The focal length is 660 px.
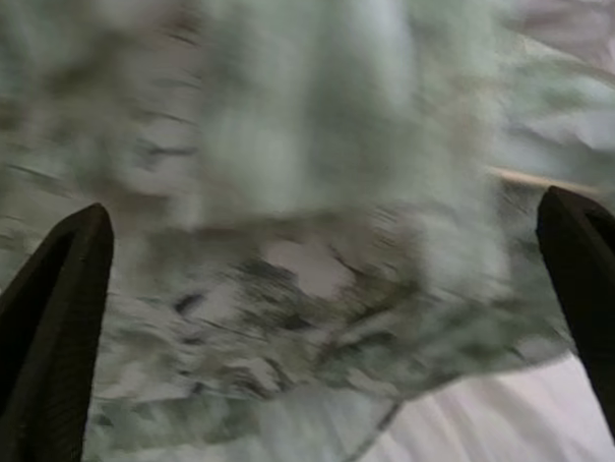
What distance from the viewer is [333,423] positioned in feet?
2.156

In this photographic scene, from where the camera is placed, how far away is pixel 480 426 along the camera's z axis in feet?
2.330

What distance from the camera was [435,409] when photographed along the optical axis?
70.3 cm

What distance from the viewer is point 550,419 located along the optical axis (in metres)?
0.739

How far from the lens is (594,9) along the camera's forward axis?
3.753 feet

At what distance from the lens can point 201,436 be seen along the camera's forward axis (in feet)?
1.976
